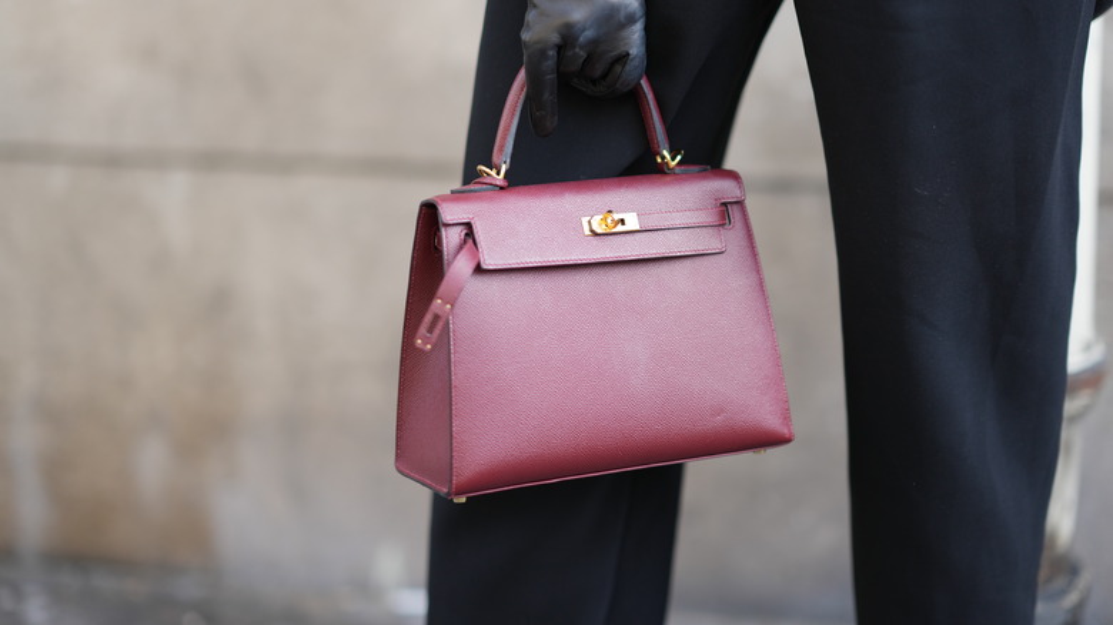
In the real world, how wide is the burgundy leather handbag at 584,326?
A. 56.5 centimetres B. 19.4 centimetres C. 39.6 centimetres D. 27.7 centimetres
D. 27.7 centimetres
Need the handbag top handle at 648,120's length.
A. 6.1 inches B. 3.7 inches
A. 6.1 inches
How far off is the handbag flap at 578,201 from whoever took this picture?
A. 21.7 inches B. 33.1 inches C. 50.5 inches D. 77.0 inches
C. 50.5 inches
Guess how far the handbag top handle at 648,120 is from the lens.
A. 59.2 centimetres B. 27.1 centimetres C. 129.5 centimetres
C. 129.5 centimetres
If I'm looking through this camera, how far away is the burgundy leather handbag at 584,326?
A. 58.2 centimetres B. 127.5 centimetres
B. 127.5 centimetres
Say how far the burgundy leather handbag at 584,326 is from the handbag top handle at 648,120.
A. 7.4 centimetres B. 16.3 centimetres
B. 16.3 centimetres
